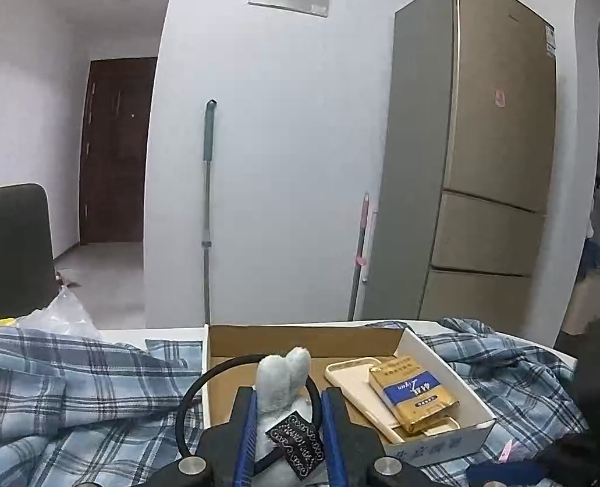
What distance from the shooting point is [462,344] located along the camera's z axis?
1.328 feet

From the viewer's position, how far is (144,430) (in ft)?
0.799

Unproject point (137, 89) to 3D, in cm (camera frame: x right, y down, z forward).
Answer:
(-173.2, -176.3, 338.5)

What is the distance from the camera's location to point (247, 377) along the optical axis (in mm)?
340

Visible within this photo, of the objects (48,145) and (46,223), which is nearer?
(46,223)

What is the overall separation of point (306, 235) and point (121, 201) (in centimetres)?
294.4

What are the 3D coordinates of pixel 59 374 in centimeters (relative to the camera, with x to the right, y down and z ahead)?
(-19.2, 9.6, 22.3)

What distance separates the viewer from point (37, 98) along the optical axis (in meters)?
2.204

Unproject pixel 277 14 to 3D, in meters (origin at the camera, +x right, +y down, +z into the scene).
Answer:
(-0.079, -0.953, 1.252)

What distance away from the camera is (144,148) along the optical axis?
354.2 centimetres

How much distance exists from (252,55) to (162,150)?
1.682 ft

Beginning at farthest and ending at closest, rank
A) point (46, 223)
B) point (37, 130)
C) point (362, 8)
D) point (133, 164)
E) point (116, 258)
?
point (133, 164)
point (116, 258)
point (37, 130)
point (362, 8)
point (46, 223)

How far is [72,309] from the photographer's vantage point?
36.3cm

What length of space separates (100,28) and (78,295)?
282.8cm

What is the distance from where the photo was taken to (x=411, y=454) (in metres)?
0.227

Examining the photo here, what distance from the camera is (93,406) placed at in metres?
0.223

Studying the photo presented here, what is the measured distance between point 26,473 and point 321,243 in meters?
1.385

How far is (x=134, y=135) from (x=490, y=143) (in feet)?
11.613

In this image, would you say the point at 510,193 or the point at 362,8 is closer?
the point at 510,193

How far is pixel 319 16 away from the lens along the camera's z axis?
1289mm

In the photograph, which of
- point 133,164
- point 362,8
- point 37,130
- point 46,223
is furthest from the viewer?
point 133,164

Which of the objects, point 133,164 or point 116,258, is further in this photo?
point 133,164

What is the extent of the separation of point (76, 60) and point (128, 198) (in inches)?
67.16
